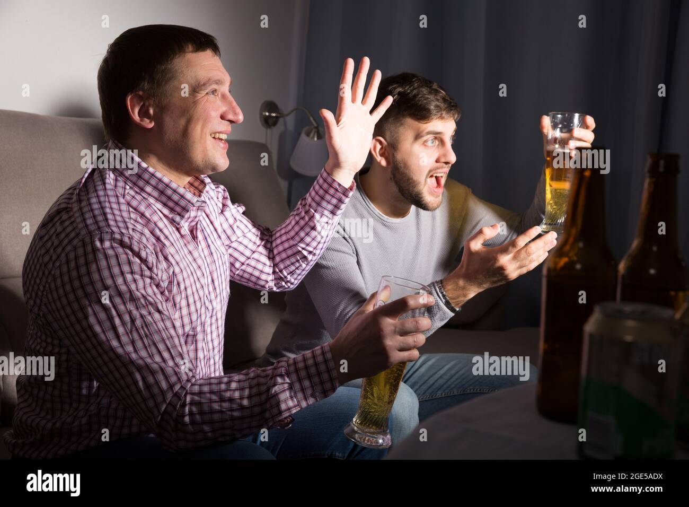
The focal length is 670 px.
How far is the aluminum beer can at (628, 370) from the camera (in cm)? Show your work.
Opposite edges: (632, 303), (622, 459)
Physical size ≈ 12.3 cm
Size in the image = √((632 - 622)² + (459 - 303)²) = 156 px
Depth = focal length · physical size / size in the image = 670 · 12.3 / 156 = 52.8 cm
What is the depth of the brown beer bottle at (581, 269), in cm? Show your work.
Opposite edges: (590, 148), (568, 424)
Physical size ≈ 28.7 cm
Size in the image = √((590 - 568)² + (424 - 148)²) = 277 px
Depth = focal length · physical size / size in the image = 670 · 28.7 / 277 = 69.4 cm
